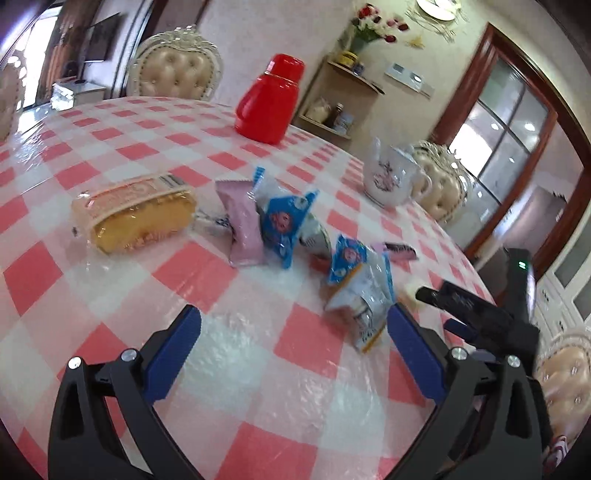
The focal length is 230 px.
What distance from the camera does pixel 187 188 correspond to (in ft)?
0.56

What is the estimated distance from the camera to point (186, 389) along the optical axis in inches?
4.07

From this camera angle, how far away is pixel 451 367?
0.06 metres

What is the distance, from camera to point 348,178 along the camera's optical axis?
0.58m

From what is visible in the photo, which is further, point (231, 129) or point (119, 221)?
point (231, 129)

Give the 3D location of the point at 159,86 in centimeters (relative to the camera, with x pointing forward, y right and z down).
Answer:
(75.6, -65.0, -74.8)

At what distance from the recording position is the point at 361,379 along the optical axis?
15.8 centimetres

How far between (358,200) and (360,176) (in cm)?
22.4

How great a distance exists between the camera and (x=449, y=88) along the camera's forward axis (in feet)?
2.97

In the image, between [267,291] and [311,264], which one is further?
[311,264]

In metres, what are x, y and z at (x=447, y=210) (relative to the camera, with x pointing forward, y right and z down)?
(1.075, 0.864, -0.181)

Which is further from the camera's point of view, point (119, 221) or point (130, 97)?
point (130, 97)

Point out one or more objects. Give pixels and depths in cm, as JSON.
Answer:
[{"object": "white ceramic teapot", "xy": [388, 181], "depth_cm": 47.5}, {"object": "upright blue-and-white pouch", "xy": [284, 222], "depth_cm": 20.4}, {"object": "red plastic flask", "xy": [272, 100], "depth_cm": 44.8}, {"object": "small pink-and-black bar", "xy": [397, 251], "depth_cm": 32.5}, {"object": "pink packet", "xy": [242, 220], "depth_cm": 19.9}, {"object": "round table", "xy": [122, 281], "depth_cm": 13.2}]

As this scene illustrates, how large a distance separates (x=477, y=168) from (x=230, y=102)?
5.624 feet

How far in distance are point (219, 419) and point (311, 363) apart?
0.08 m

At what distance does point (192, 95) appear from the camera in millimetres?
923

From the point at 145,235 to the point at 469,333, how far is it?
0.37 meters

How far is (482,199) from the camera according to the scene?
124.4 centimetres
